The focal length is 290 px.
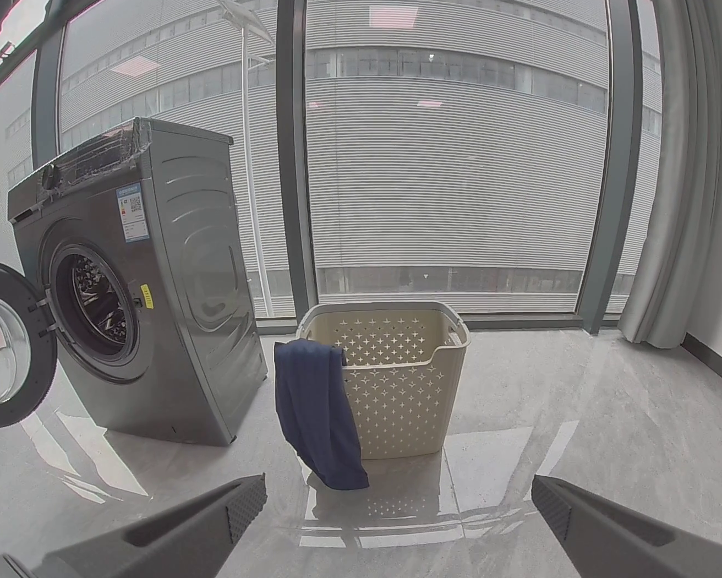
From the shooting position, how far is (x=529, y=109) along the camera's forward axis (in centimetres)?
106.0

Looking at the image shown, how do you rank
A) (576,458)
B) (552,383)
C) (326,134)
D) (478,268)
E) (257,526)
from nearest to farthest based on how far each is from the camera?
(257,526) → (576,458) → (552,383) → (326,134) → (478,268)

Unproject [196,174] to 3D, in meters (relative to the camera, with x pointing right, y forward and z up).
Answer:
(-0.403, 0.642, 0.288)

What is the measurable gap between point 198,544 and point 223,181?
0.886m

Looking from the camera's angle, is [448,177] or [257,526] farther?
[448,177]

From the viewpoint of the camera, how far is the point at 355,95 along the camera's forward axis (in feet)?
3.615

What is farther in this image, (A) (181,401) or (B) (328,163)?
(B) (328,163)

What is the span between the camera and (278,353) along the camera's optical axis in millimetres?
553

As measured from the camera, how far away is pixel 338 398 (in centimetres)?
53.4

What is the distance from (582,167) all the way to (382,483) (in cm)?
158.5

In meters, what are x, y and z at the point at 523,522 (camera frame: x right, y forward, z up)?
(0.360, 0.444, -0.516)

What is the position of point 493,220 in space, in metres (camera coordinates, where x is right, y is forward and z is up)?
(0.606, 1.247, 0.334)

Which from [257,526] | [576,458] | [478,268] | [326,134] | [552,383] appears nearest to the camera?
[257,526]

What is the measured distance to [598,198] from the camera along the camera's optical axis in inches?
45.60

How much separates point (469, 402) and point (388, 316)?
0.415 metres

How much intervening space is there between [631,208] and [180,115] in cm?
211.9

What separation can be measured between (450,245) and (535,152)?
1.954ft

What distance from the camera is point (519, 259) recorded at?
1304mm

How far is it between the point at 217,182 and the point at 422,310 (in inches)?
26.38

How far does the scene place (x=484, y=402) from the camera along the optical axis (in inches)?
33.24

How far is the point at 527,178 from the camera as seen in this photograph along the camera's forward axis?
1169 millimetres

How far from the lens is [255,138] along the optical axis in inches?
45.03

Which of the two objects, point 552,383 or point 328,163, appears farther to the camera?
point 328,163
